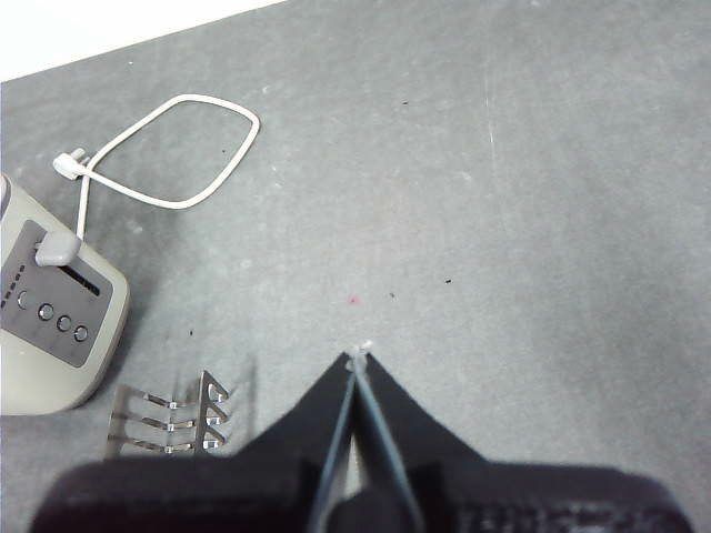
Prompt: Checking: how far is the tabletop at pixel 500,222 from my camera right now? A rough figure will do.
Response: The tabletop at pixel 500,222 sits about 47 cm away.

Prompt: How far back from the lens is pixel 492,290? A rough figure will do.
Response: That's 44 cm.

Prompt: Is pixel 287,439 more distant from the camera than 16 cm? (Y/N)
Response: N

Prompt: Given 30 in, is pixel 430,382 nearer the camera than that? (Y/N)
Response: Y

